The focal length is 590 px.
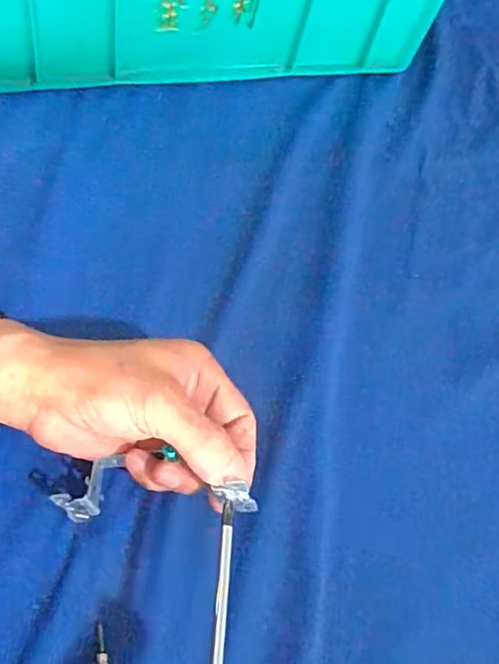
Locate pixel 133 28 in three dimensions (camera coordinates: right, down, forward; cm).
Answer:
(-10.0, -24.9, 48.1)

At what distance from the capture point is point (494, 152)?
0.56m

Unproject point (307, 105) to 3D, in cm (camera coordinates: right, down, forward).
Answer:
(4.5, -20.3, 55.7)

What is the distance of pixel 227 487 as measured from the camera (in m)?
0.29

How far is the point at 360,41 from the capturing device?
0.56 meters

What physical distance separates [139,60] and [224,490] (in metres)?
0.39

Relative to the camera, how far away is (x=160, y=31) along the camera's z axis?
492mm

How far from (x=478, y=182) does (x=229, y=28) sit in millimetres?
247

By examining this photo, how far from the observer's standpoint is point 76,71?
495 millimetres

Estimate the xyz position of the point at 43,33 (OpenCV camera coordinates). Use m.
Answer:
(-0.170, -0.242, 0.462)

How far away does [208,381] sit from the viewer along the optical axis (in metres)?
0.32

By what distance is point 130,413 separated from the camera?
0.922 feet

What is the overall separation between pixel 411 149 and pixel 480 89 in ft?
0.37

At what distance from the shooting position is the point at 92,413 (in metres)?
0.28

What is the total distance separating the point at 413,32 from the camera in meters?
0.56

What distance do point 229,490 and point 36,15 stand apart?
39.5 centimetres
